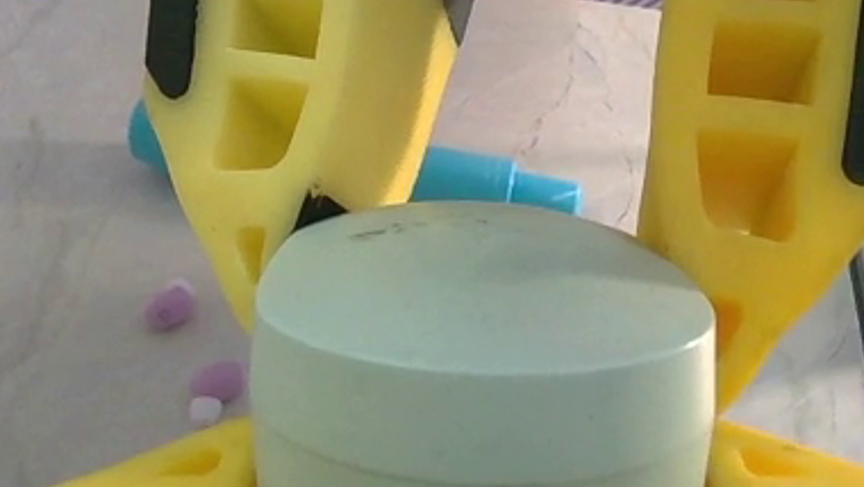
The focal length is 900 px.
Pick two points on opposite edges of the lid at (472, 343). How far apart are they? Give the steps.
Physical span: about 3.6 cm
Edge pixels: (255, 343), (712, 343)
Span in pixels = 712 - 255 = 457 px
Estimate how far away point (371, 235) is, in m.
0.086
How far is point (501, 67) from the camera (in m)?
0.587
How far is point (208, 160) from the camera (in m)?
0.102
